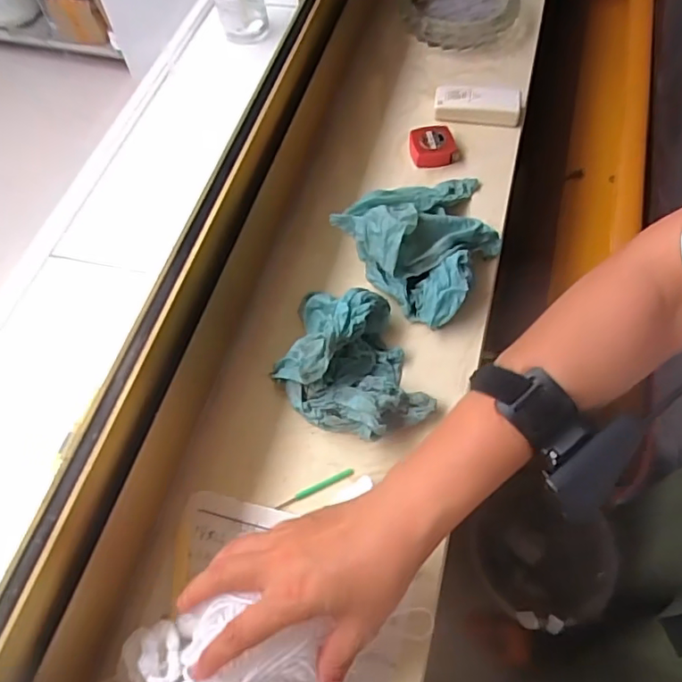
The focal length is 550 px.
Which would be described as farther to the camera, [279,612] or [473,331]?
[473,331]

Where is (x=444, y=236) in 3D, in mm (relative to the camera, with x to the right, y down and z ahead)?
(96, -96, 513)

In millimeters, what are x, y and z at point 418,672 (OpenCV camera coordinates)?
(54, 230, 372)

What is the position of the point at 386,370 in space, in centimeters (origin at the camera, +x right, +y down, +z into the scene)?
(3.9, 2.7, 47.9)

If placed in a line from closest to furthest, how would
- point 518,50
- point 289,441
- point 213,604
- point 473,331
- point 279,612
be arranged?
point 279,612
point 213,604
point 289,441
point 473,331
point 518,50

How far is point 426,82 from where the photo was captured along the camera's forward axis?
70.2cm

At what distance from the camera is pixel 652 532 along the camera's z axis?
62.7 centimetres

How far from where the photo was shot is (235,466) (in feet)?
1.52

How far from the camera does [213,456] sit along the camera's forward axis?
0.47m

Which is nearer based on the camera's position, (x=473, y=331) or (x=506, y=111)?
(x=473, y=331)

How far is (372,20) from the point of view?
29.56 inches

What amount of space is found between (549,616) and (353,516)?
2.768ft

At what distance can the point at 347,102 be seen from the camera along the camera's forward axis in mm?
786

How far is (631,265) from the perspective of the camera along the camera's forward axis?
0.33 m

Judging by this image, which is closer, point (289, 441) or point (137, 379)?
point (137, 379)

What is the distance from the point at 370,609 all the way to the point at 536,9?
80.9 centimetres

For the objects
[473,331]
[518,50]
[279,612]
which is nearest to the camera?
[279,612]

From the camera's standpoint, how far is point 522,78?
71.7 cm

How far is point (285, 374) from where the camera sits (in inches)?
18.15

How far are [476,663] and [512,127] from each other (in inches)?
39.65

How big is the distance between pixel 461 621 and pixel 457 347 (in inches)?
33.89

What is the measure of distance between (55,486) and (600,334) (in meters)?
0.34

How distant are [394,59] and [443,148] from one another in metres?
0.27
